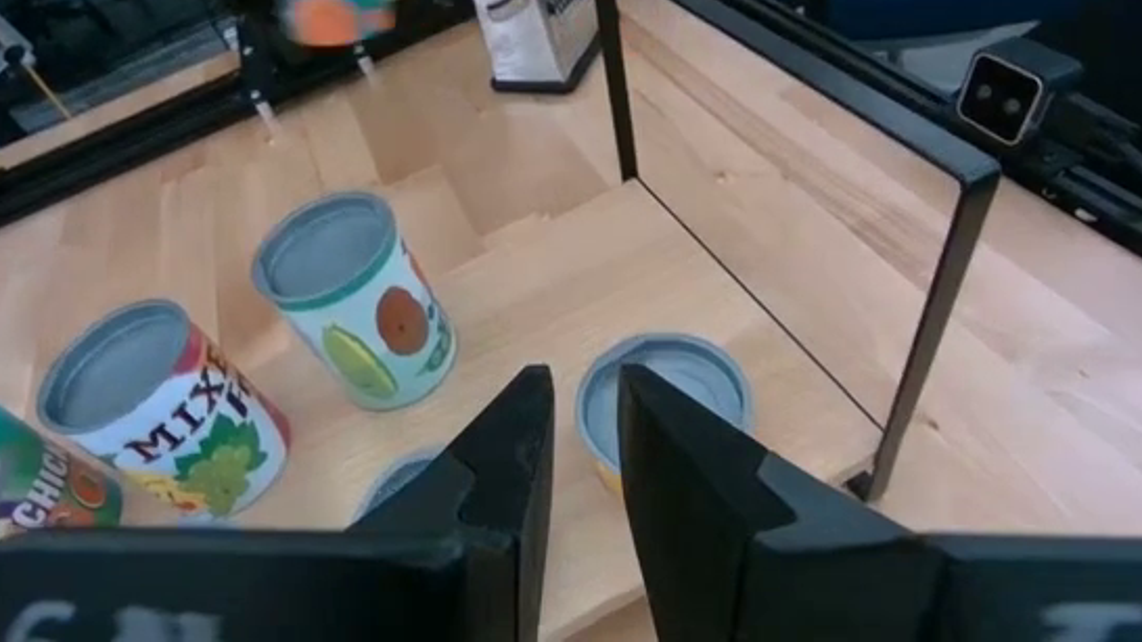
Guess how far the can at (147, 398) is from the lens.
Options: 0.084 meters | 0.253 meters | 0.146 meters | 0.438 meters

0.253 meters

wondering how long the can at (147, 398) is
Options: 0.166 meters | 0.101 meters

0.101 meters

